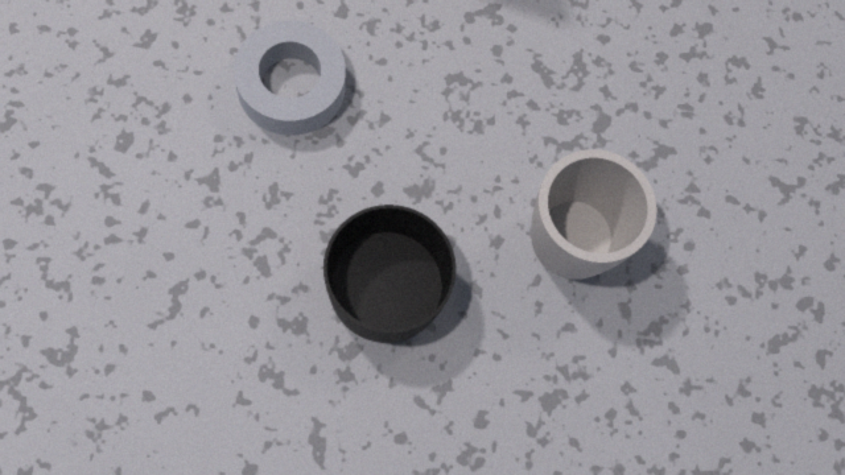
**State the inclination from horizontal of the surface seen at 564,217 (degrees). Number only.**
0

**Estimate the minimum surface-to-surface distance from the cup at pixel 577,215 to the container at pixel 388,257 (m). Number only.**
0.042

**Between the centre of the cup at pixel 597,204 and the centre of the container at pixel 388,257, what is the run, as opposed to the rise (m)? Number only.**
0.100

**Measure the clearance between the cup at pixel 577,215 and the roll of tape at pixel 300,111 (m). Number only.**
0.114

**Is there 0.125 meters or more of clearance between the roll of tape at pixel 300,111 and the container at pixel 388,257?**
no

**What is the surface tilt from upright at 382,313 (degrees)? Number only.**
90

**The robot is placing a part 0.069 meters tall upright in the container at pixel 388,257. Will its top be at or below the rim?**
no

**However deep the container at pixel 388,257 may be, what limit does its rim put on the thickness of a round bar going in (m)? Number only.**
0.059

